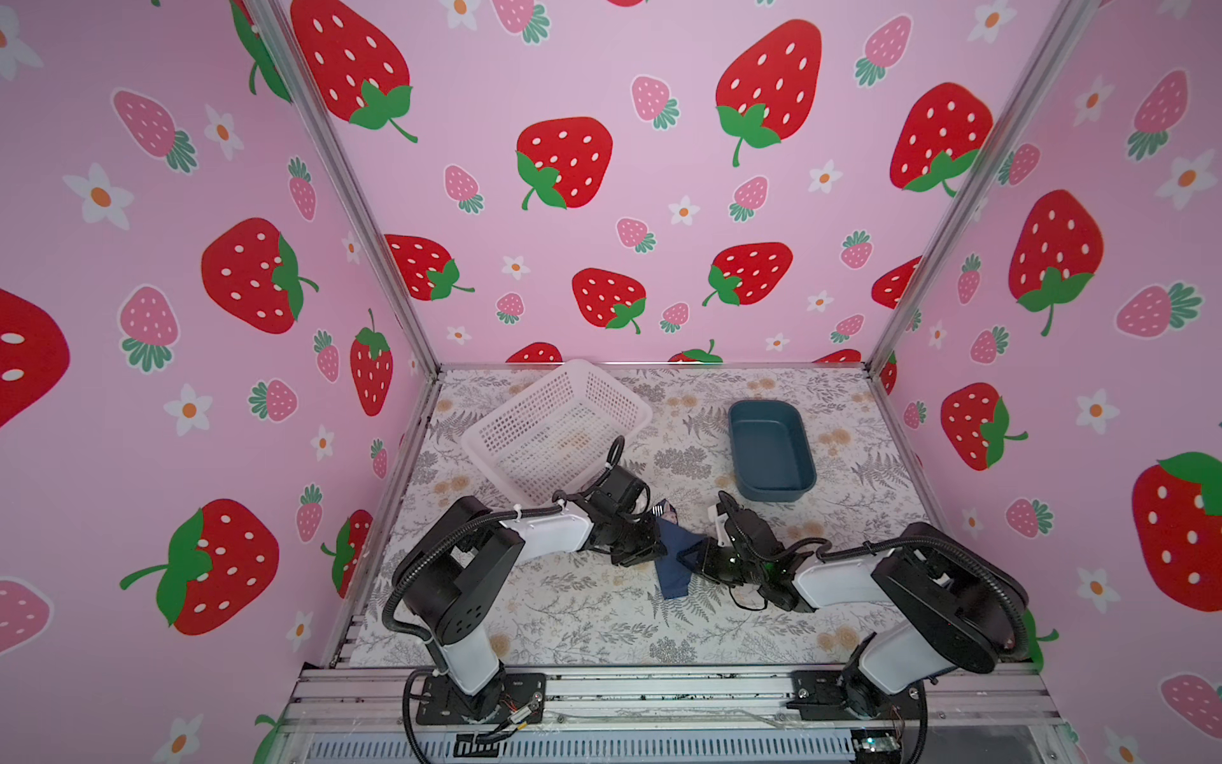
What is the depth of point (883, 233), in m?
1.006
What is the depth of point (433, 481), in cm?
102.3
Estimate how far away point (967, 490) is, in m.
0.936
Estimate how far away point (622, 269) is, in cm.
106.7
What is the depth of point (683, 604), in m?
0.854
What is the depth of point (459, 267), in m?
1.059
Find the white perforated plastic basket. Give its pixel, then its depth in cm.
(550, 440), 107.9 cm
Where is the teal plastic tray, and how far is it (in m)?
(769, 442), 1.084 m
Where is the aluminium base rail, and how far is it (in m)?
(658, 695), 0.769 m
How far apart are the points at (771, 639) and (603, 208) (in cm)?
88.5
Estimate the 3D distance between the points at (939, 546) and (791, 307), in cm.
76.8
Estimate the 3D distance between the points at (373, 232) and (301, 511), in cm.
56.4
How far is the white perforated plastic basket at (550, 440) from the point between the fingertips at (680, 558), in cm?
39.8
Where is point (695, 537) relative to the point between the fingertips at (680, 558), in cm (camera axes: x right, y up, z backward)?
3.4, 3.4, -2.2
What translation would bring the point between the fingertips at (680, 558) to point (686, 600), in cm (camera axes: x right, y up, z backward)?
0.7, -6.3, 4.5
